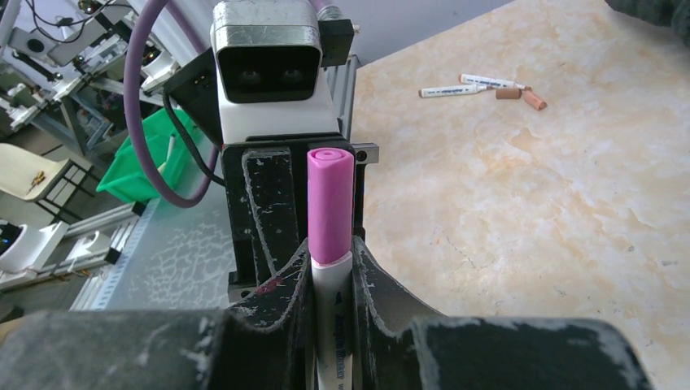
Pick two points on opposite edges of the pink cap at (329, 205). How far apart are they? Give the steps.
Physical size: about 1.2 cm
Edges: (307, 205), (351, 205)
Size in pixels = 351 - 307 = 44 px
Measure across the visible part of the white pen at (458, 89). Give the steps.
Physical size: about 10.5 cm
Edges: (418, 93), (488, 87)
Size in pixels = sqrt((488 - 418)^2 + (93 - 87)^2) = 70 px
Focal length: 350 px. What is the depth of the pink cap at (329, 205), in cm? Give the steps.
Depth = focal length * physical size / size in pixels = 350 * 1.2 / 44 = 9.5 cm
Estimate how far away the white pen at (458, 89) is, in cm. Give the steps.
Depth = focal length * physical size / size in pixels = 350 * 10.5 / 70 = 52.5 cm
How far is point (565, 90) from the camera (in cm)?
42.9
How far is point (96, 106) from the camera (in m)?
3.192
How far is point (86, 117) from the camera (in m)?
3.455
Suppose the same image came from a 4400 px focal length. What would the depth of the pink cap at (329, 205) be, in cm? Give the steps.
Depth = focal length * physical size / size in pixels = 4400 * 1.2 / 44 = 120.0 cm
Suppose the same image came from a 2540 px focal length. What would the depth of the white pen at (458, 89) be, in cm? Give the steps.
Depth = focal length * physical size / size in pixels = 2540 * 10.5 / 70 = 381.0 cm
